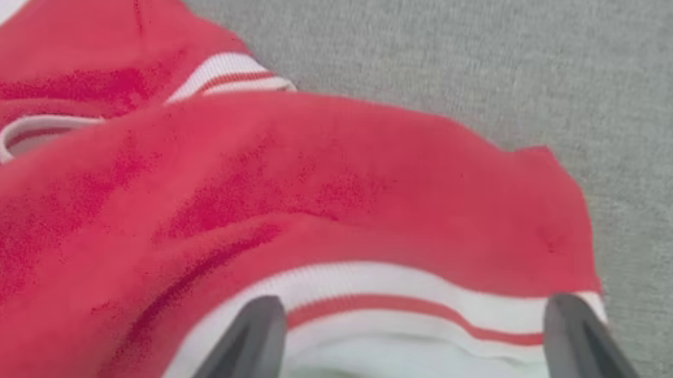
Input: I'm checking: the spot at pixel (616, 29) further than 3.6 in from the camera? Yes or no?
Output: Yes
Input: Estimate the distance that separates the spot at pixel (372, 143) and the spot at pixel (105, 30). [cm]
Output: Around 10.7 cm
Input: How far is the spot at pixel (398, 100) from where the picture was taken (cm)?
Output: Around 20.8 cm
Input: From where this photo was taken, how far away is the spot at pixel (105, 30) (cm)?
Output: Around 21.0 cm
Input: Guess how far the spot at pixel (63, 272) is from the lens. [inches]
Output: Around 5.4 in
